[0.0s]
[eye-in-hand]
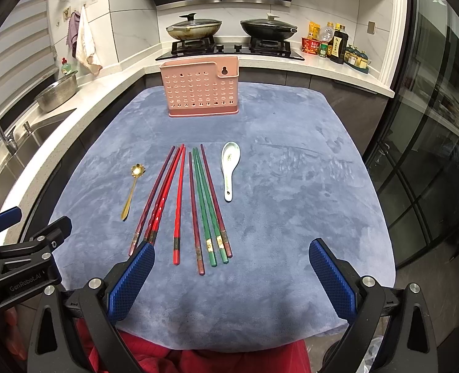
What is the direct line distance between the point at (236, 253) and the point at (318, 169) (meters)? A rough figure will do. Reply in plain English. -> Straight-line distance, the point at (236, 253) to the point at (318, 169): 0.22 m.
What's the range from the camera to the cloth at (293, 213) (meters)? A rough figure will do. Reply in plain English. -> The z-distance from the camera to the cloth at (293, 213) is 0.28 m.
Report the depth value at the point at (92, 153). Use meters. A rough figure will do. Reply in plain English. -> The point at (92, 153) sits 0.40 m from the camera.
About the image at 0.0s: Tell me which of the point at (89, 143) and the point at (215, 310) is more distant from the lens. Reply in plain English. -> From the camera's viewpoint, the farther of the point at (89, 143) and the point at (215, 310) is the point at (89, 143).
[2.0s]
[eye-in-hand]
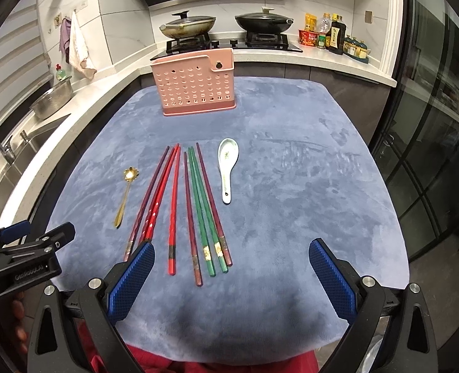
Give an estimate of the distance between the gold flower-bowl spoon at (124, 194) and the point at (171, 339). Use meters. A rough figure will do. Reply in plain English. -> The direct distance between the gold flower-bowl spoon at (124, 194) and the point at (171, 339) works out to 0.24 m.
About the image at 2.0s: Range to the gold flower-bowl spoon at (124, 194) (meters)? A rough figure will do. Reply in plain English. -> The camera is separated from the gold flower-bowl spoon at (124, 194) by 0.30 m.
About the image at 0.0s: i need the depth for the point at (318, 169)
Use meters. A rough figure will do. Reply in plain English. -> In camera coordinates, the point at (318, 169) has a depth of 0.34 m.
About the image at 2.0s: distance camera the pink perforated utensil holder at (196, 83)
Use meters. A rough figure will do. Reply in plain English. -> Along the camera's viewing axis, the pink perforated utensil holder at (196, 83) is 0.38 m out.
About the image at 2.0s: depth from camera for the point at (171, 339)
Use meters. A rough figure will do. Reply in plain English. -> The depth of the point at (171, 339) is 0.16 m.
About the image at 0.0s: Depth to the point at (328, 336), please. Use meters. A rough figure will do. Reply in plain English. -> The range from the camera to the point at (328, 336) is 0.16 m.
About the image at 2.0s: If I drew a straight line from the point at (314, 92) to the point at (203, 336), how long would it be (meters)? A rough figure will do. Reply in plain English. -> As the crow flies, the point at (314, 92) to the point at (203, 336) is 0.64 m.
